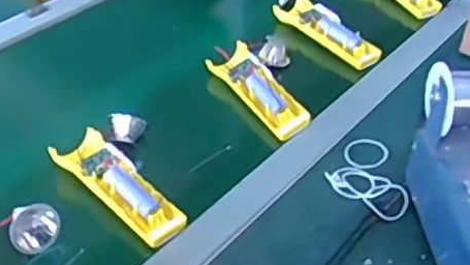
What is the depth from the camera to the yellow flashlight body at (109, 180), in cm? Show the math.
Edges: (48, 147), (158, 248)
Physical size parallel to the image plane ≈ 14.3 cm
Apparent size = √((158 − 48)² + (248 − 147)²) = 149 px
Focal length ≈ 670 px
Depth = focal length × physical size ÷ apparent size = 670 × 14.3 ÷ 149 = 64.3 cm
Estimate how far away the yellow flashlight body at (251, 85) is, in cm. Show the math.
Edges: (226, 56), (297, 133)
Physical size parallel to the image plane ≈ 12.0 cm
Apparent size = √((297 − 226)² + (133 − 56)²) = 105 px
Depth = focal length × physical size ÷ apparent size = 670 × 12.0 ÷ 105 = 76.6 cm
